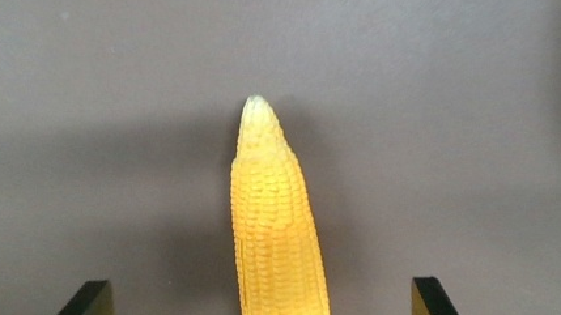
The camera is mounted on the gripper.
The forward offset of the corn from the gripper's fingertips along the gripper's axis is 8.9cm.
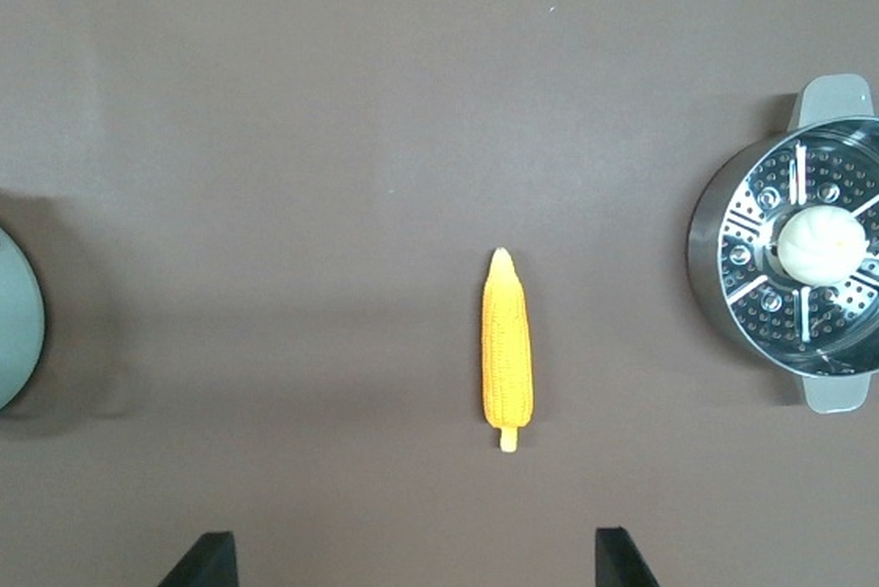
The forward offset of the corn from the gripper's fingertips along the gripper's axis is 44.4cm.
